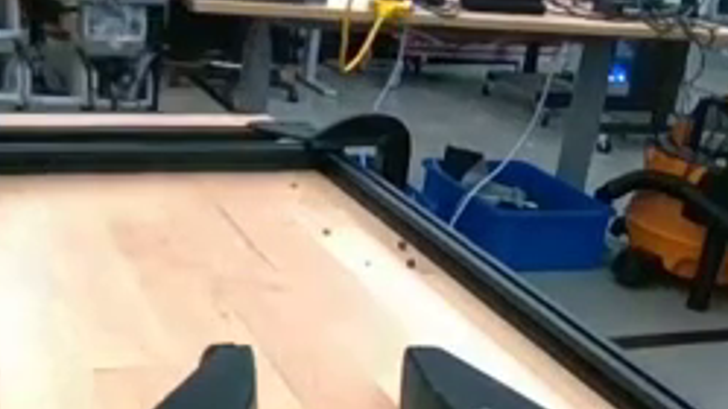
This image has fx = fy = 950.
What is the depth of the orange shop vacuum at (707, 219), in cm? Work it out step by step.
Physical span ≈ 54.2 cm
Edge pixels: (695, 105), (715, 291)
Span in pixels = √((715 − 695)² + (291 − 105)²) = 187 px
Depth = focal length × physical span / span in pixels = 950 × 54.2 / 187 = 275.3 cm
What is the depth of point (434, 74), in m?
4.832
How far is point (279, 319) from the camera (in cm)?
54.6
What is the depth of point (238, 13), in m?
2.301
